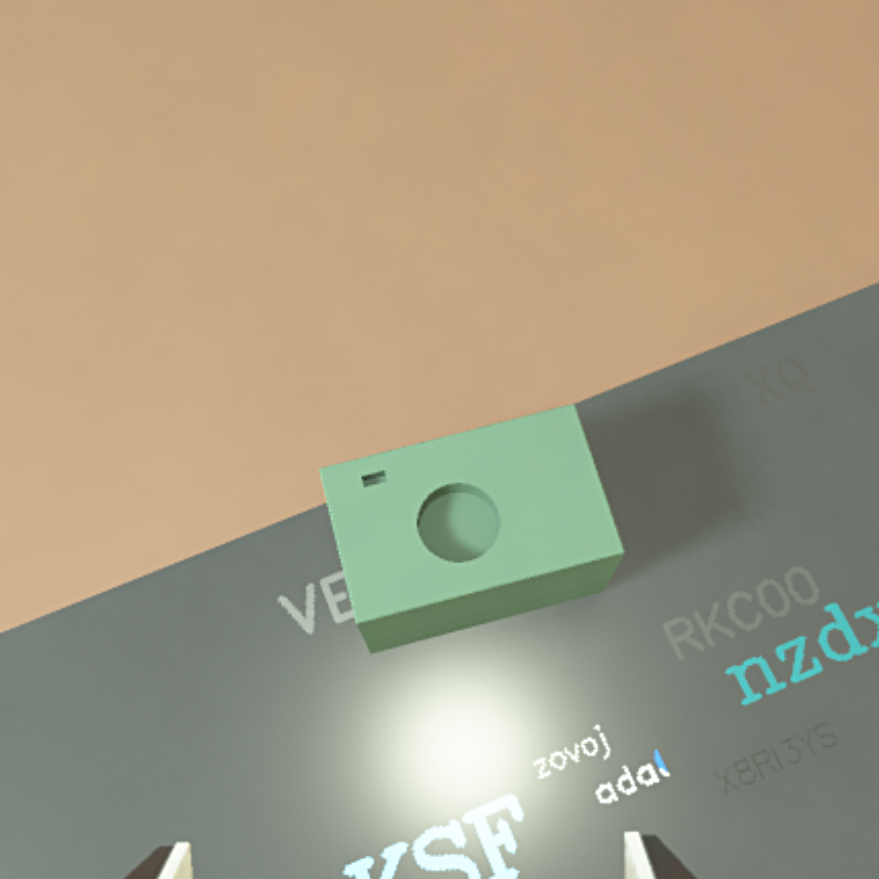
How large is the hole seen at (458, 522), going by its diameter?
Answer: 1.1 in.
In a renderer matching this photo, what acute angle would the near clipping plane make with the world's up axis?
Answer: 68 deg.
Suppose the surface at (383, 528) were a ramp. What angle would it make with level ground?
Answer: 0 deg.
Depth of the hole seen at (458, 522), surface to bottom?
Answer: 0.4 in.
